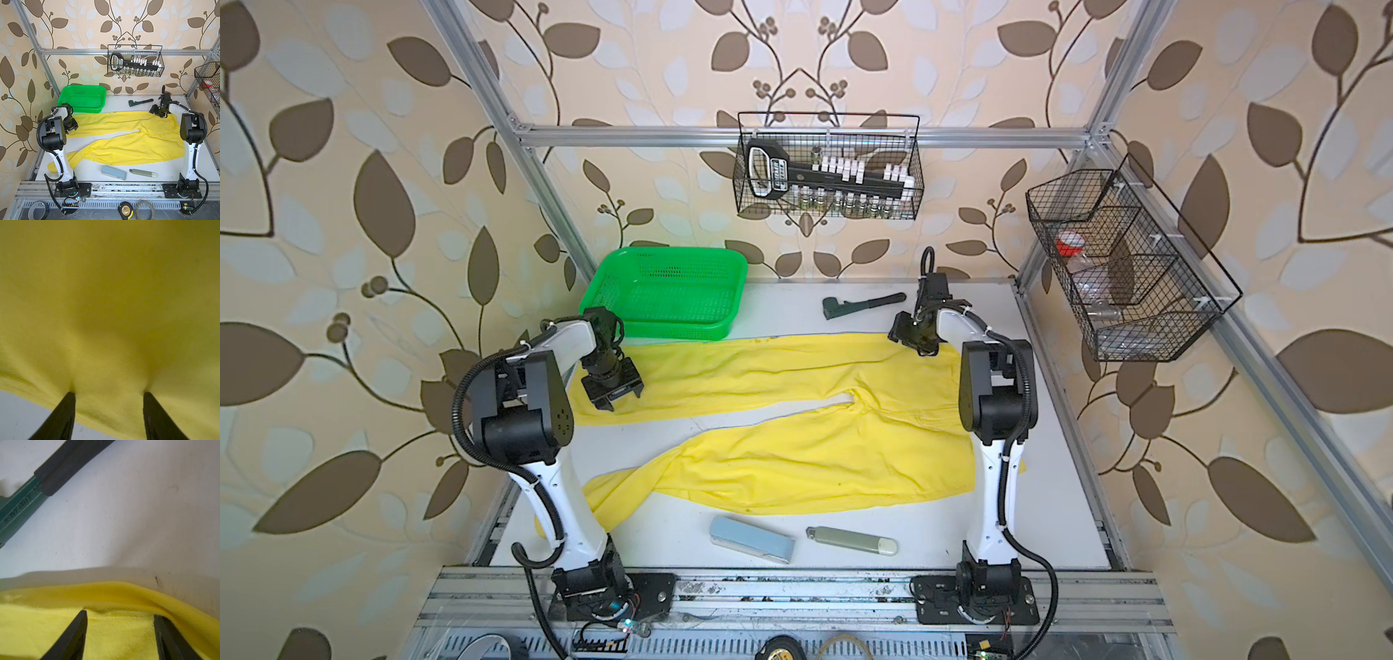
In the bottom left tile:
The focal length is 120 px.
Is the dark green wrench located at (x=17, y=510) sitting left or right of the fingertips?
From what I can see, left.
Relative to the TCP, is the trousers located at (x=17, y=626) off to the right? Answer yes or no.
no
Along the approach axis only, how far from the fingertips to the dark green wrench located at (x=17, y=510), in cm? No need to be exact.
Close to 7 cm.
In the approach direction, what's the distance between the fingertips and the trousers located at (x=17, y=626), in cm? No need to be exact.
3 cm forward.
